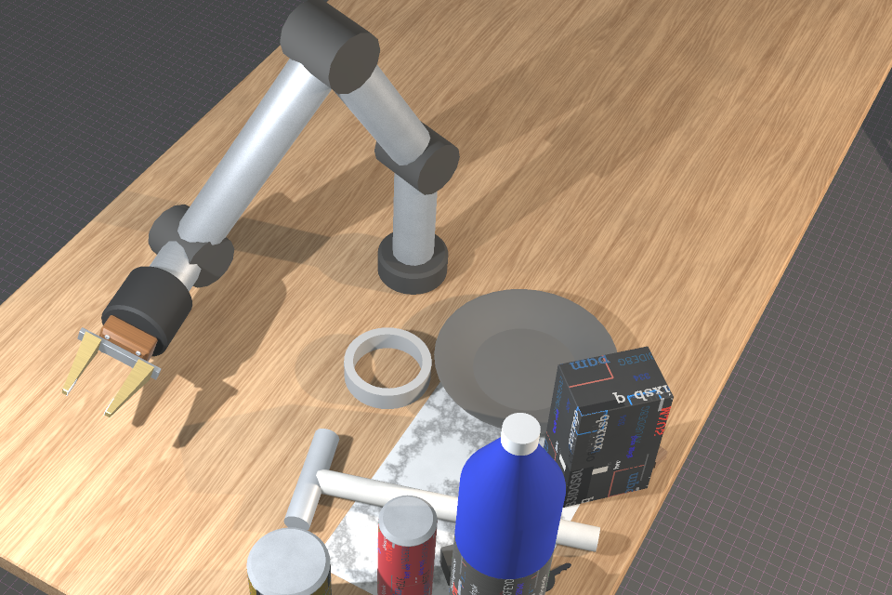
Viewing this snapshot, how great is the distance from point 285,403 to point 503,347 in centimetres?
25.2

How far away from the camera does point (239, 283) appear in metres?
1.523

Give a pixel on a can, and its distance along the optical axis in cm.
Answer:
[406,547], 115.1 cm

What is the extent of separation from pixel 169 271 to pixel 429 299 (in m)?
0.322

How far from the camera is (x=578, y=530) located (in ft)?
4.236

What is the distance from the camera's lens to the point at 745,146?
5.667ft

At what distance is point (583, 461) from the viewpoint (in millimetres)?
1281

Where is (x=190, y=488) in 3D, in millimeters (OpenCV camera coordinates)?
(-261, 195, 1332)

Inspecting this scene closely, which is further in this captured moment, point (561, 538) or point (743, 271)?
point (743, 271)

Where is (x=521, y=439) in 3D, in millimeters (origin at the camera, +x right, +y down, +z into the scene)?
(59, 110, 1010)

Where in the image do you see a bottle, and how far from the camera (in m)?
(507,514), 1.042 m

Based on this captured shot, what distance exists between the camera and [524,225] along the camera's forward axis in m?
1.609

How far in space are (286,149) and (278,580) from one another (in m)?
0.414

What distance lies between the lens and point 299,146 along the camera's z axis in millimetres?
1686

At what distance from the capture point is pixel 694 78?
1.818 meters

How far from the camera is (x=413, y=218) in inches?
57.13

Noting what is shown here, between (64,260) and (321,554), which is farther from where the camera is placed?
(64,260)

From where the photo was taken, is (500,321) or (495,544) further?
(500,321)

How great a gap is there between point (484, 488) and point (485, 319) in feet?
1.511
